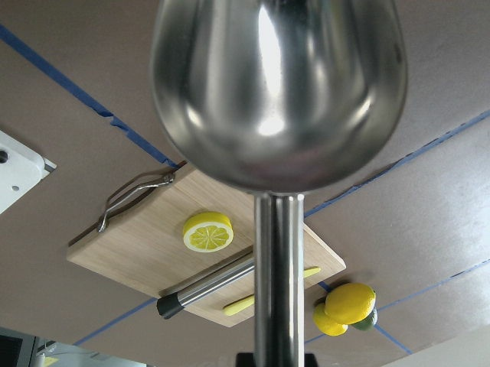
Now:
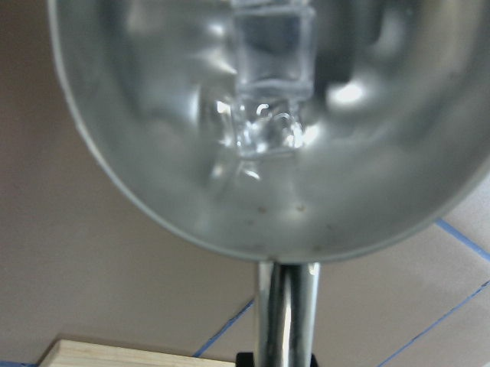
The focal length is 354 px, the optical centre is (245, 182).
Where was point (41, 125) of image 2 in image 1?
out of view
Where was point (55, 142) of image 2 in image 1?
out of view
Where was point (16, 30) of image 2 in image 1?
out of view
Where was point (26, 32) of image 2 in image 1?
out of view
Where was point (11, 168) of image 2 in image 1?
out of view
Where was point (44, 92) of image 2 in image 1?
out of view
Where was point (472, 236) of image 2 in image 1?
out of view
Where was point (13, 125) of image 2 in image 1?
out of view
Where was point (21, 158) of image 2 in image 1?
out of view
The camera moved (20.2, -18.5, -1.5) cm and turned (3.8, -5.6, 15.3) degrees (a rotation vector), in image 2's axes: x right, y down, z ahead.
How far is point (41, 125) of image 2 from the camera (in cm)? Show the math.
Match in image 1: out of view, so can't triangulate
Estimated depth ≈ 24.9 cm
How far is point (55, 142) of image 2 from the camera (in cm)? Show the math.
Match in image 1: out of view, so can't triangulate
Estimated depth ≈ 25.9 cm
